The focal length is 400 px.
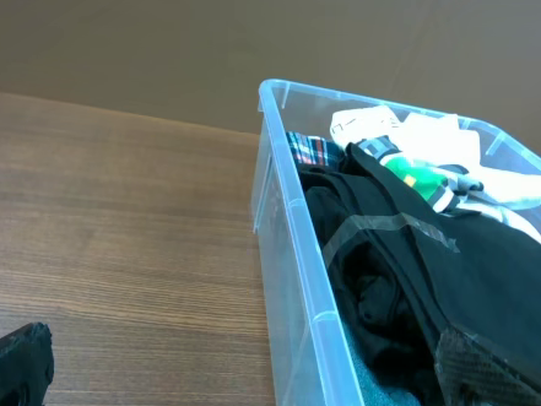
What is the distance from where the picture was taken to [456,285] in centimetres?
20.4

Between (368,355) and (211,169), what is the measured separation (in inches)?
13.87

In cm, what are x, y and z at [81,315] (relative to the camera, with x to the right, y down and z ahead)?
(-13.9, 8.3, 28.4)

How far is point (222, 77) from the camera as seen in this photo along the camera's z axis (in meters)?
0.577

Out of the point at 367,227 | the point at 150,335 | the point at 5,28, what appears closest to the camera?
the point at 367,227

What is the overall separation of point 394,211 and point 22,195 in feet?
1.130

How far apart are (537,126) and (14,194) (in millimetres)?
772

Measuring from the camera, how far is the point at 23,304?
0.915 ft

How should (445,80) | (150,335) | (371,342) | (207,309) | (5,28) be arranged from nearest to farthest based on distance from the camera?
(371,342) → (150,335) → (207,309) → (5,28) → (445,80)

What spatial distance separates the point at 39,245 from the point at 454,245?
320 millimetres

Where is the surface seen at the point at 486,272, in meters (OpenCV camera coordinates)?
(0.122, 0.040, 0.231)

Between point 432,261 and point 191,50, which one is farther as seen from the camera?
point 191,50

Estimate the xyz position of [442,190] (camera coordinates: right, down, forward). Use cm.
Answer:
(12.3, -0.9, 29.2)

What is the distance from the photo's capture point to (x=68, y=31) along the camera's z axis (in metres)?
0.515

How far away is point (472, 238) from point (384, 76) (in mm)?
404

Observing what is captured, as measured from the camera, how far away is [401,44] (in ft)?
1.894

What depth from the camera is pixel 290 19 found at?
1.770ft

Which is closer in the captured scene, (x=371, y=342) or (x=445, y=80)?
(x=371, y=342)

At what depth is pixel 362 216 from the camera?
227 millimetres

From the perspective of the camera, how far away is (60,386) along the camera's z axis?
0.240 metres

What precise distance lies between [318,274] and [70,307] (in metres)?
0.206

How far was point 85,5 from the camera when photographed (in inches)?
19.70

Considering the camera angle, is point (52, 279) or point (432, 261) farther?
point (52, 279)
